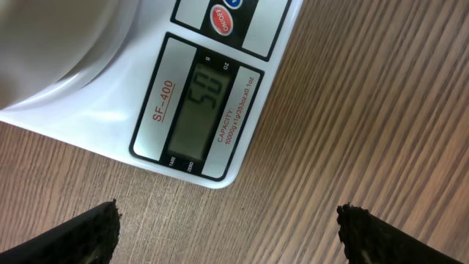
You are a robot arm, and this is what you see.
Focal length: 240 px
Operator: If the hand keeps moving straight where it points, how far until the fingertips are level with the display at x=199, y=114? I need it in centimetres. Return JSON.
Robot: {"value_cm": 5.1}
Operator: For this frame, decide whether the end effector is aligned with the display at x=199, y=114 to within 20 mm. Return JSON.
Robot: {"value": false}
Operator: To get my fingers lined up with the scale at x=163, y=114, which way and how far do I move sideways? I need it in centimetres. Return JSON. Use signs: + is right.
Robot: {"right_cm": -3.7}
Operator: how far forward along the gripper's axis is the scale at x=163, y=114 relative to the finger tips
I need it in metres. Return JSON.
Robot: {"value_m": 0.048}
